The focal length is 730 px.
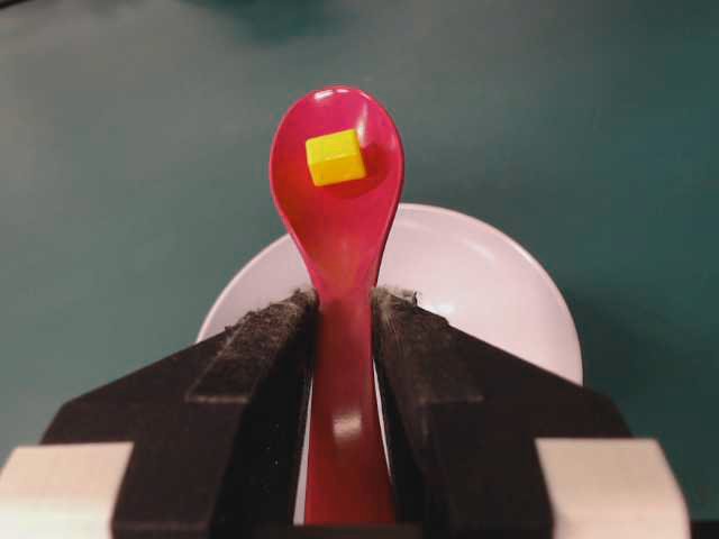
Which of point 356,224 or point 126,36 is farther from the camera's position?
point 126,36

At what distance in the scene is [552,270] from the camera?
1.153 feet

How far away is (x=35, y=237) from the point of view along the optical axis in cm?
43.7

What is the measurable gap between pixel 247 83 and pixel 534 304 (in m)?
0.264

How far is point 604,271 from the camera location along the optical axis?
345 millimetres

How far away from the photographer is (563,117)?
1.313ft

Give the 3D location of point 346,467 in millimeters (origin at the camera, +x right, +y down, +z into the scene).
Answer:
(-2, 38, 147)

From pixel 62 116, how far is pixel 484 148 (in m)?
0.287

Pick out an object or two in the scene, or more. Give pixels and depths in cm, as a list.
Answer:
- yellow hexagonal prism block [335, 155]: 17.9 cm
- pink-red spoon [338, 225]: 17.7 cm
- white bowl [494, 292]: 31.8 cm

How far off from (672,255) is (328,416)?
0.247 m

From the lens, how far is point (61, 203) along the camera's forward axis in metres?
0.448

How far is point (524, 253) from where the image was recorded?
0.289 m

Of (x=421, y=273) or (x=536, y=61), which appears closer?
(x=421, y=273)

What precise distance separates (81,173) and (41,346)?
0.122m

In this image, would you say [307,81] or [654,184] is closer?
[654,184]

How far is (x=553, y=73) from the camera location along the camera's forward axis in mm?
419

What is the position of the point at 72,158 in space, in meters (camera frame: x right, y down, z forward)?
(-0.181, -0.078, 0.467)

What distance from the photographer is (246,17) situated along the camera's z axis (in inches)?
20.00
